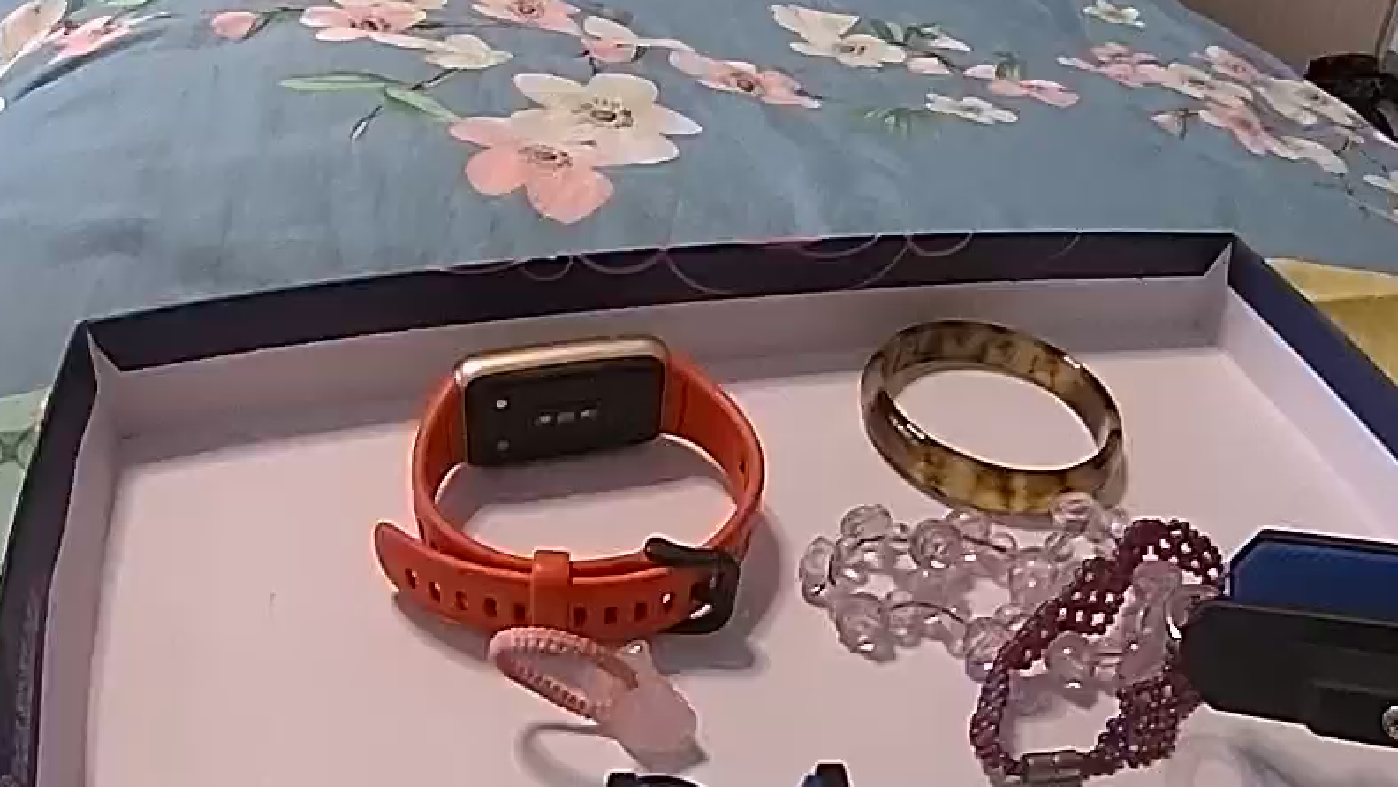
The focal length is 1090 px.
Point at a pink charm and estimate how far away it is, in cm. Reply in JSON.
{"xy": [601, 688], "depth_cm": 17.6}
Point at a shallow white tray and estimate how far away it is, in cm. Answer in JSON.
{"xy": [177, 768], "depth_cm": 16.1}
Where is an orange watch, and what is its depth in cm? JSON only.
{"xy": [587, 485], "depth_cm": 21.8}
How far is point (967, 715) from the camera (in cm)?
18.7
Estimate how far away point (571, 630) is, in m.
0.180
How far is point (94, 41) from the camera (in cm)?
50.8
